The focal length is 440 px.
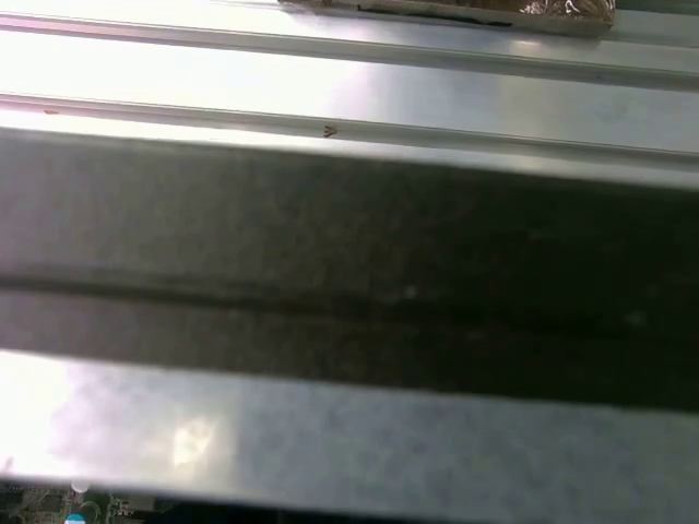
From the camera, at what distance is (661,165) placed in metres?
0.206

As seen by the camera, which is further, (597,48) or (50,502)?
(597,48)

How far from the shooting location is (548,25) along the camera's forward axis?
20.6 cm

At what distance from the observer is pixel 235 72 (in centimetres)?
20.6

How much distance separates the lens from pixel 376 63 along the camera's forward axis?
0.209 meters

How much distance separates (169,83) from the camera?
0.204m

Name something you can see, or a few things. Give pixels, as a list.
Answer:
- dark case wall [350,263]

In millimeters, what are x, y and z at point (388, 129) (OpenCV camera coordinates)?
(20, -66, 207)

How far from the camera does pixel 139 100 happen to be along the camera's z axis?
20.3 centimetres

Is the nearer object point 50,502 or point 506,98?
point 50,502

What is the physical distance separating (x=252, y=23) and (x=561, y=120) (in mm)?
156

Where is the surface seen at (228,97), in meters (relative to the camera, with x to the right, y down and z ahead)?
(-0.056, -0.080, 0.205)

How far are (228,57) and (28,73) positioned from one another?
9.4cm

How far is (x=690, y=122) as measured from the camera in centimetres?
20.6

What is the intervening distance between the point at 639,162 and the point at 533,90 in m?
0.061

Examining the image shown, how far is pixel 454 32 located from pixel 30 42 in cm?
20.4

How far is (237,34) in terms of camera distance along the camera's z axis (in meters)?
0.208
